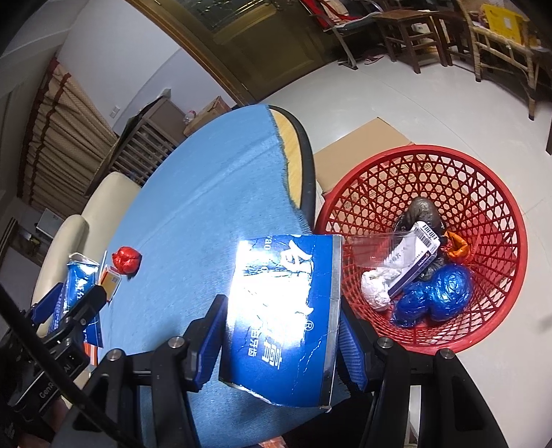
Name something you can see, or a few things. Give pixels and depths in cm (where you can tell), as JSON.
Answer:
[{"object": "red basket", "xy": [492, 187]}, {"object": "blue carton", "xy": [285, 311], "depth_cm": 9.1}]

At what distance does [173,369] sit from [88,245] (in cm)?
94.6

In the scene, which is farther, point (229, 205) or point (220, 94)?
point (220, 94)

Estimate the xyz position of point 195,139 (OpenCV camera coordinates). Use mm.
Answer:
(-237, -254, 602)

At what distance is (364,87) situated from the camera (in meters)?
1.401

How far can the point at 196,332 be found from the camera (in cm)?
7.7

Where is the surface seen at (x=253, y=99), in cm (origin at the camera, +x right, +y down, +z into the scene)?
(-27.0, -150.0, 237.7)

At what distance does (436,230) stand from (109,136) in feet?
11.139

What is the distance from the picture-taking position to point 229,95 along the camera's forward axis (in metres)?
2.253

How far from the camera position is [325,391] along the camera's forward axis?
0.070 meters

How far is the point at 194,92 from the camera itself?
2.143 m

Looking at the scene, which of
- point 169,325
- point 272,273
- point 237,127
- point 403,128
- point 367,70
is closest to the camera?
point 272,273

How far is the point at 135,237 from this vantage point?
49.9 centimetres

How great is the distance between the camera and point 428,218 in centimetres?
24.7

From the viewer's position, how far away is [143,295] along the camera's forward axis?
1.059 feet

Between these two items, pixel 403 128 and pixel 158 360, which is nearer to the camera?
pixel 158 360

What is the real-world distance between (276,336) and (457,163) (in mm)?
284

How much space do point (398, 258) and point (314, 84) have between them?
2159 millimetres
